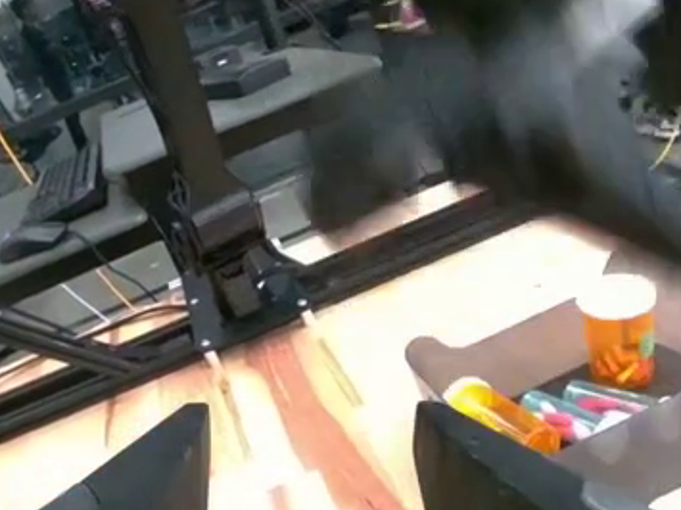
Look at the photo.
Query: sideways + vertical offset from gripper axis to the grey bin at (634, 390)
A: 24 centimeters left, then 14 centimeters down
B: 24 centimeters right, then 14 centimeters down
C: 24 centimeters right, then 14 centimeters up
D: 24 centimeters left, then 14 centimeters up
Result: B
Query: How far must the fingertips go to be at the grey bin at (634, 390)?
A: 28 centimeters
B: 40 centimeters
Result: B
